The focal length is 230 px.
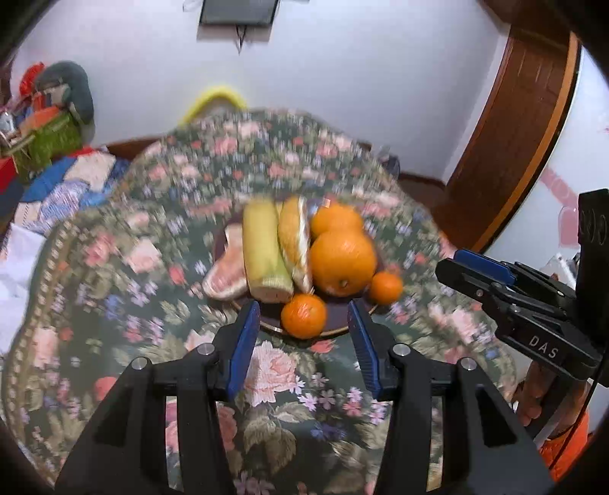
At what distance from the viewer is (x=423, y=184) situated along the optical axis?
204.7 centimetres

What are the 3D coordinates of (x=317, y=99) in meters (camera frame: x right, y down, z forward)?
(0.078, -0.922, 1.280)

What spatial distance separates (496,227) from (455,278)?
1.29m

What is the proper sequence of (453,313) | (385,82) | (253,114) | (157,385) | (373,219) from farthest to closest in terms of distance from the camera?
(385,82) → (253,114) → (373,219) → (453,313) → (157,385)

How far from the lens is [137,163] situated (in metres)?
0.45

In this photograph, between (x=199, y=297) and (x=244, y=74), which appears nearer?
(x=199, y=297)

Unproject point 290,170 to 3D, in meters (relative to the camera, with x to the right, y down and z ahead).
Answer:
(-0.031, -0.165, 0.493)

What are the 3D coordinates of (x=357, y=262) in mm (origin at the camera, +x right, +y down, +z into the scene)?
(46, 15, 201)

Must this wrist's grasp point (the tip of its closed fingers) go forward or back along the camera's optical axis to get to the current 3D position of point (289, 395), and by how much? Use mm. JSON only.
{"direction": "forward", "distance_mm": 25}

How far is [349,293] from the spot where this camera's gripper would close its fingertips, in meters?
0.10

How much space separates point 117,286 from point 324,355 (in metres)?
0.21

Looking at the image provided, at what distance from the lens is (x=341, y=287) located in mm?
208

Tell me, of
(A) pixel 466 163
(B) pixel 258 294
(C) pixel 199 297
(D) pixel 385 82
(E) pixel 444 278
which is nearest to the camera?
(E) pixel 444 278

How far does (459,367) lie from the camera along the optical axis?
0.06m

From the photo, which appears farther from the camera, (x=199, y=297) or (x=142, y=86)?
(x=142, y=86)

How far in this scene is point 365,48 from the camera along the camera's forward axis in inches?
41.00

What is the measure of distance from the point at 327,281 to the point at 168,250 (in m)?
0.17

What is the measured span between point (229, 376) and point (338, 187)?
0.42m

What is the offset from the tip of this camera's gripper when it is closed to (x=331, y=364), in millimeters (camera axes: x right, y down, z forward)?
(23, 67, 52)

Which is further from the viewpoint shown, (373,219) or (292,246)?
(373,219)

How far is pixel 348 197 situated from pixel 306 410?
347 mm

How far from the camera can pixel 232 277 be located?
7.69 inches

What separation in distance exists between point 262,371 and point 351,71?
1593mm

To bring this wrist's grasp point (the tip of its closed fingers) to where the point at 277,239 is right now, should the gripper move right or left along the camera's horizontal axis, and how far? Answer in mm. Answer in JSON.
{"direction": "left", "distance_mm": 23}

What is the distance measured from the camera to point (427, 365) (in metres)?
0.06

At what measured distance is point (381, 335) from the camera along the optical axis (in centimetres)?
8.4

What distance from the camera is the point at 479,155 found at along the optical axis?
1.54 meters
